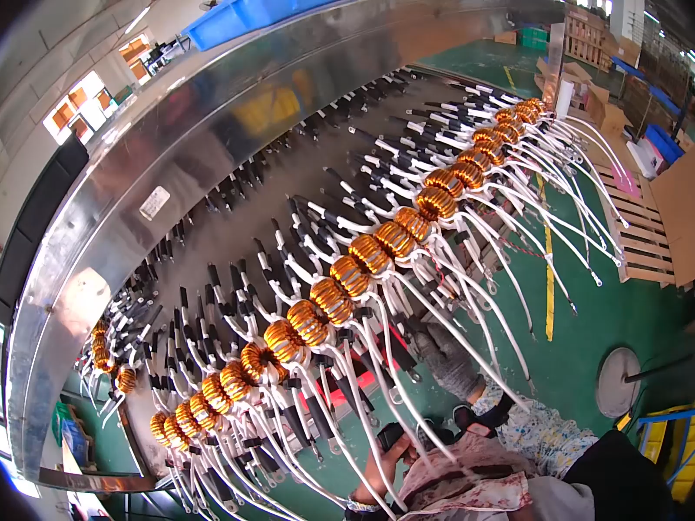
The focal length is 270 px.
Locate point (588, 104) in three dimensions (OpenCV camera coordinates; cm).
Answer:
(256.2, -167.9, 157.0)

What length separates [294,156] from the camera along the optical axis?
2.543 feet

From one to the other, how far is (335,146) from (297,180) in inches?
5.82

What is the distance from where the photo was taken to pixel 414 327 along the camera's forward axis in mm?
387

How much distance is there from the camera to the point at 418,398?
1.114 metres

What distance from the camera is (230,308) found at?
0.466 m

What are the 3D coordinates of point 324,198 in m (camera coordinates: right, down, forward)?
(-0.049, -0.133, 0.566)

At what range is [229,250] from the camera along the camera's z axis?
23.60 inches

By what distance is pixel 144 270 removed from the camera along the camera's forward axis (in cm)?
65.3

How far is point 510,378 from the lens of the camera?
1.034 m

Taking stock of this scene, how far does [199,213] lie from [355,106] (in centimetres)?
59.6

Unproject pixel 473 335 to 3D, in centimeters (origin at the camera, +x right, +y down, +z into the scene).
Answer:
(59.0, 35.3, 112.6)

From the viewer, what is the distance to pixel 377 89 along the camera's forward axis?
78.6 centimetres

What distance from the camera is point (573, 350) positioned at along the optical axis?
3.104ft

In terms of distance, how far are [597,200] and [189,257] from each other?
3.474 ft
